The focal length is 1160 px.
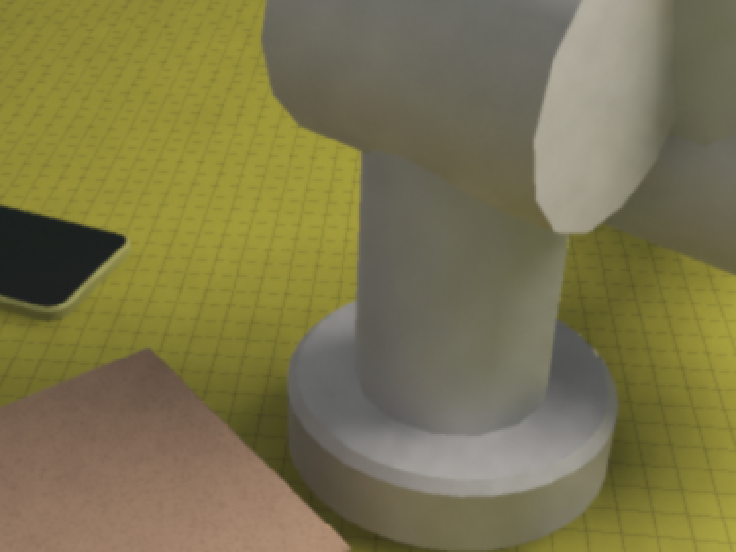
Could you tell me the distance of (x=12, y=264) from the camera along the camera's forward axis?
0.56m

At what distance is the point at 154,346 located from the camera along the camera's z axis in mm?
524

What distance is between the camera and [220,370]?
0.51 metres

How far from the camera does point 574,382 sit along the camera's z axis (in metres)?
0.46

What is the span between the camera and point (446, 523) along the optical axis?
16.44 inches

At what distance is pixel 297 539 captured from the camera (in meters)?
0.34

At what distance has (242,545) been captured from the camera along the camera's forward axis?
0.34 m

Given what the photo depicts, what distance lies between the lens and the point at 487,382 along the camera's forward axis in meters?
0.42

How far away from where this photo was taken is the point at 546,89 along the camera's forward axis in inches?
12.57
